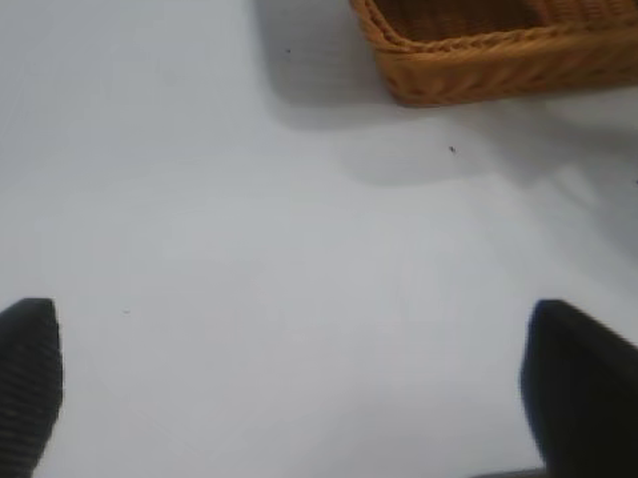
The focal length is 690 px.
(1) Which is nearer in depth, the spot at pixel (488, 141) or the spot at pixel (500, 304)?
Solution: The spot at pixel (500, 304).
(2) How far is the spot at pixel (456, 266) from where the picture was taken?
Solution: 38.2 cm.
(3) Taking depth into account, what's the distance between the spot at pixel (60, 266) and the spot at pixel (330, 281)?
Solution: 15.0 cm.
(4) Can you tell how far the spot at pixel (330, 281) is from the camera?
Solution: 37.7 cm.
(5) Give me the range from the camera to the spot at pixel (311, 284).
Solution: 37.5 cm.
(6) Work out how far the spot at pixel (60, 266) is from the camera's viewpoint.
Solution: 38.1 cm.
